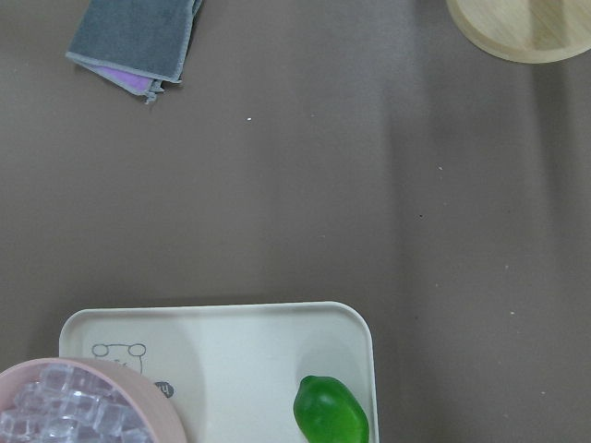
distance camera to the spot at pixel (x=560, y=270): 33.8 centimeters
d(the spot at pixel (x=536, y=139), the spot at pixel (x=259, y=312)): 27.9 centimeters
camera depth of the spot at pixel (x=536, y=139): 35.0 centimeters
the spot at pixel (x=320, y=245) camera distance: 38.5 centimeters
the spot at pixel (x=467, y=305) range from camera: 35.2 centimeters
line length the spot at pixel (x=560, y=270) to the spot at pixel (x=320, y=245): 19.4 centimeters
